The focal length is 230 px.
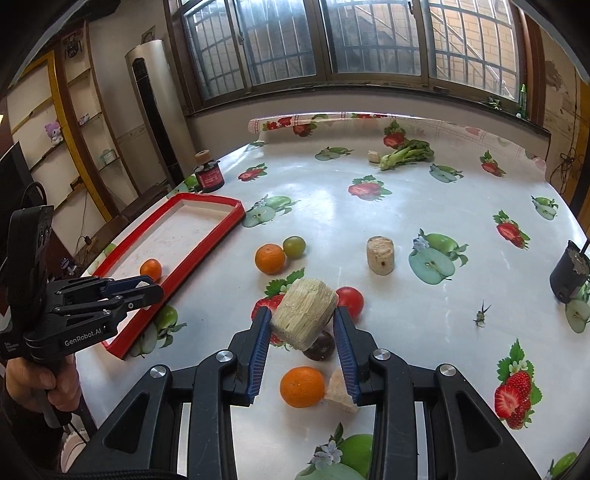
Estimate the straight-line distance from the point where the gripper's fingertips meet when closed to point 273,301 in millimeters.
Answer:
116

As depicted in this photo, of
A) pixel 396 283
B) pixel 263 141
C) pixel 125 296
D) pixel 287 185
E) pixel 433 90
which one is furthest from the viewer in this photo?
pixel 433 90

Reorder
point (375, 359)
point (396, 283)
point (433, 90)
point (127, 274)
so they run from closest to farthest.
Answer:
point (375, 359)
point (396, 283)
point (127, 274)
point (433, 90)

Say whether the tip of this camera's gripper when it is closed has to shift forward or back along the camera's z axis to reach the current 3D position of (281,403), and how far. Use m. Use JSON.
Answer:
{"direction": "forward", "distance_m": 0.033}

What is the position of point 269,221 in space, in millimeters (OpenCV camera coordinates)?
(-49, -51, 345)

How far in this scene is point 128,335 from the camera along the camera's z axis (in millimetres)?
202

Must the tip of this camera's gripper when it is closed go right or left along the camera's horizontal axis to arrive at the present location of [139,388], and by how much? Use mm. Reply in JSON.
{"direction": "left", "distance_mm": 54}

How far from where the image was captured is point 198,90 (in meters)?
1.578

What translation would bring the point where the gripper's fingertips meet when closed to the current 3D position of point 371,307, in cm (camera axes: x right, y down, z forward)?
(7.0, 1.6, 8.7)

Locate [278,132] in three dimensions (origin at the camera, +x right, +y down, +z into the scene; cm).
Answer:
(-6.9, -36.9, 61.8)

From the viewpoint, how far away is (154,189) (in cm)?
142.8

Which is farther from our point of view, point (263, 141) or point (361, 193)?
point (263, 141)

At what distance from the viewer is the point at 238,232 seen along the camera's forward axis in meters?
0.339

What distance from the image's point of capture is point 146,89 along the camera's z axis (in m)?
1.142

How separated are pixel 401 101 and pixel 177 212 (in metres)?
1.200

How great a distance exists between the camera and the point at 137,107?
1389 millimetres

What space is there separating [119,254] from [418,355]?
49.2 centimetres

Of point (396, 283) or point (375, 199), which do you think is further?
point (375, 199)

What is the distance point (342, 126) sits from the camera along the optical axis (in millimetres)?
540

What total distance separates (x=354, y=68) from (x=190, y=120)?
157.9 cm

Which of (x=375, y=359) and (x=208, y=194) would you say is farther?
(x=208, y=194)

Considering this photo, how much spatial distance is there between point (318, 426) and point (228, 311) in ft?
0.504

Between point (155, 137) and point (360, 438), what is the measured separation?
2.192m

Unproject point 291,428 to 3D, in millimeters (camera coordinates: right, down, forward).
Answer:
(-7, 142, 146)

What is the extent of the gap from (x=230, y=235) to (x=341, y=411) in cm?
28.2

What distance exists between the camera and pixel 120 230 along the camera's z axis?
138.8 centimetres

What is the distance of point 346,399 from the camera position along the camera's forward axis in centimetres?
13.8
